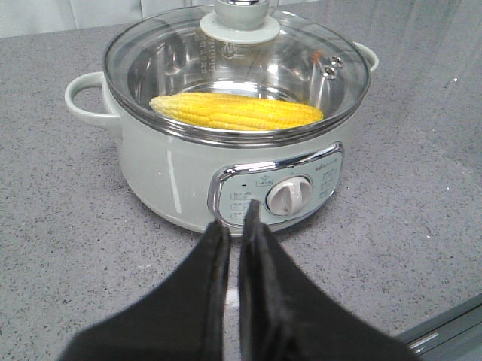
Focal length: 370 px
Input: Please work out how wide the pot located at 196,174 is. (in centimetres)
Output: That'd be about 23.8 centimetres.
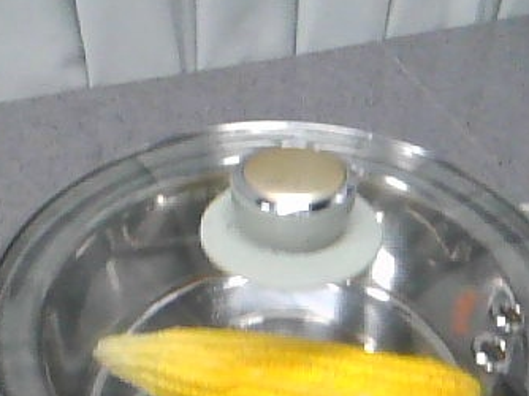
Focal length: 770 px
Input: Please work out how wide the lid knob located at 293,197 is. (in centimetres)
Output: That'd be about 4.3 centimetres.
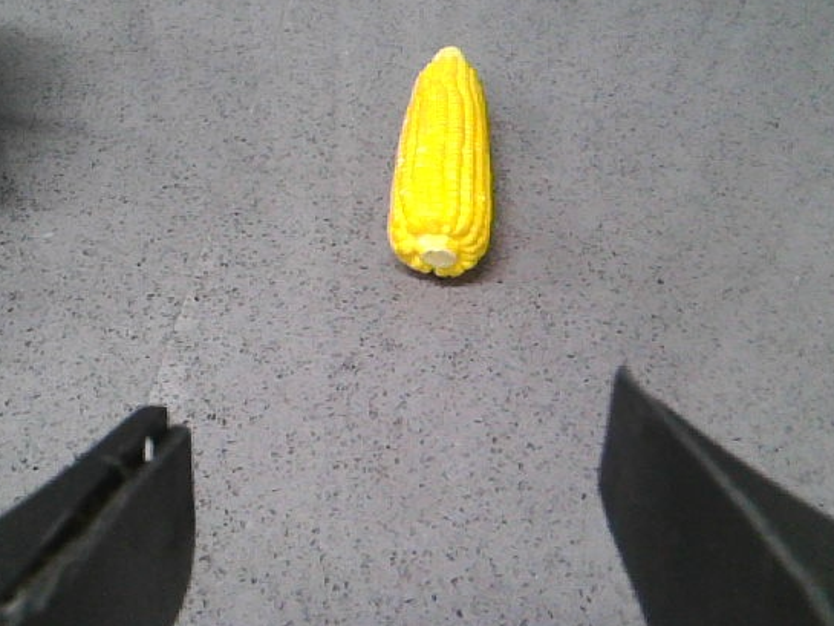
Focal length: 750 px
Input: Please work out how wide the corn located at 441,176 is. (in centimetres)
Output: That'd be about 4.8 centimetres.
